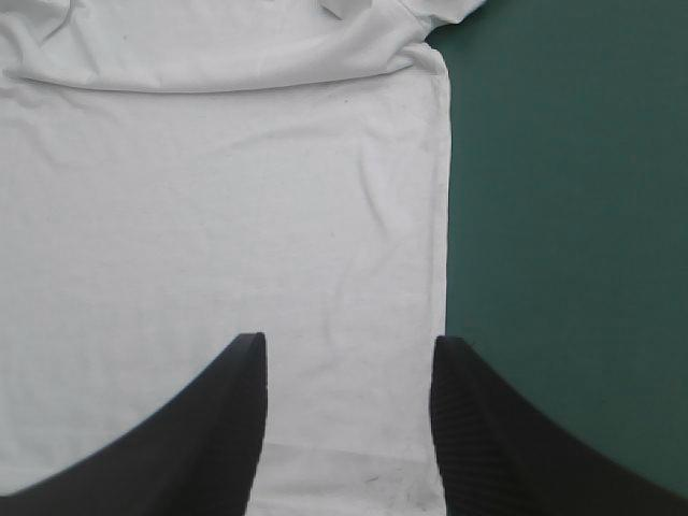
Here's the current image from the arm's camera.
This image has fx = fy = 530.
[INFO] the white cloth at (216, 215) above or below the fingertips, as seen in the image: above
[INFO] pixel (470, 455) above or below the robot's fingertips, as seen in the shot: below
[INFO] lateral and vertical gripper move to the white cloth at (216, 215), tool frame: 10.8 cm left / 7.1 cm down
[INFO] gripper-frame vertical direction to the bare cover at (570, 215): down
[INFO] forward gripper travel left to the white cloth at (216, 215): 31.9 cm
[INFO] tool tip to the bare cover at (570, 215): 31.5 cm
